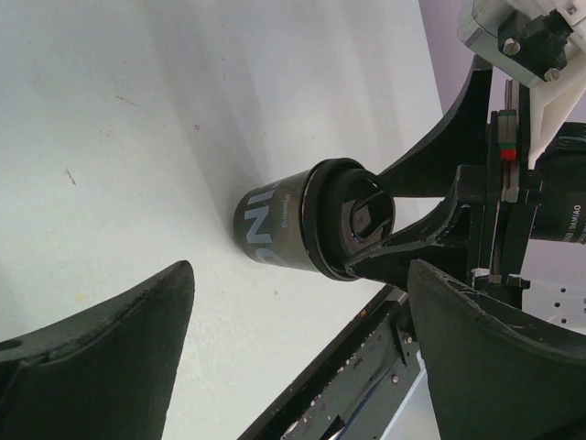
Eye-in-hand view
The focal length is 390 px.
- camera-nearest of the spot at pixel (581, 346) and the spot at pixel (146, 72): spot at pixel (581, 346)
- distant one of the spot at pixel (380, 72), the spot at pixel (29, 110): spot at pixel (380, 72)
- depth to the spot at pixel (25, 140) (m): 0.23
- the spot at pixel (147, 181) depth (m): 0.28
- the spot at pixel (414, 127) to the spot at pixel (25, 140) straight line (m): 0.52
